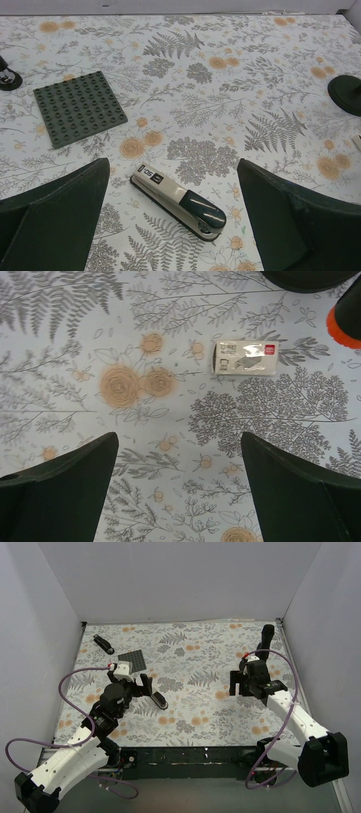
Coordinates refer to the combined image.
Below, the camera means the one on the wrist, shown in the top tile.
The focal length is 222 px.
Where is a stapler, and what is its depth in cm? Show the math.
Position in the image: (177, 201)
Opposite edges: (134, 171), (221, 232)
Size in pixels = sqrt((221 - 134)**2 + (232 - 171)**2) = 106 px
Real size ~ 14.5 cm
Distance from the camera = focal length * real size / size in pixels = 222 * 14.5 / 106 = 30.4 cm
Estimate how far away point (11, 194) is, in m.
0.313
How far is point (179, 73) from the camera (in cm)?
47.5
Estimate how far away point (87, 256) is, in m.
0.115
